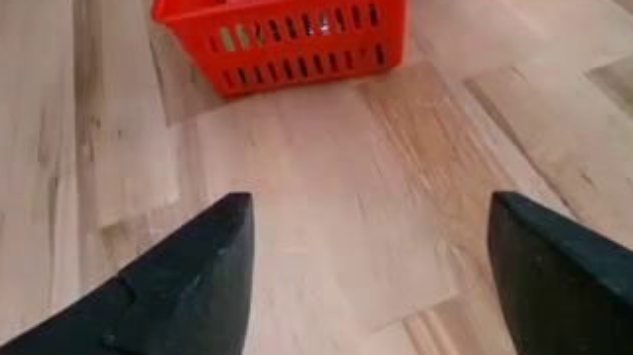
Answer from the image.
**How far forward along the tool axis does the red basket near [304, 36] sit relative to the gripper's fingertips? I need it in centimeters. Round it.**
18

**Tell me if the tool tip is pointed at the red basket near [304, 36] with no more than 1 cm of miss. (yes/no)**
no

